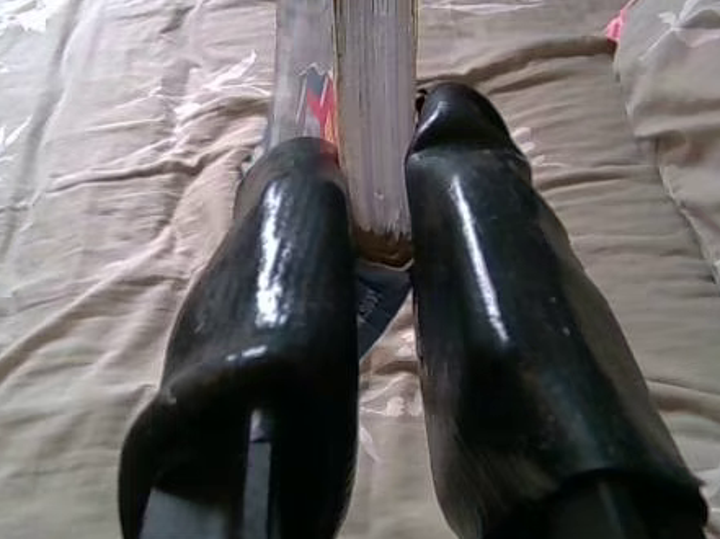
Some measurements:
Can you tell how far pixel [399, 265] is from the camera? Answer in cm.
8.6 centimetres
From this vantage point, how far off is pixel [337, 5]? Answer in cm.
8.2 centimetres
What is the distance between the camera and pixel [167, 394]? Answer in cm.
7.6 centimetres
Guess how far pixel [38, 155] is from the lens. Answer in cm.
64.0 centimetres
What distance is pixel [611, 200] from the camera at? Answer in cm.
55.2 centimetres
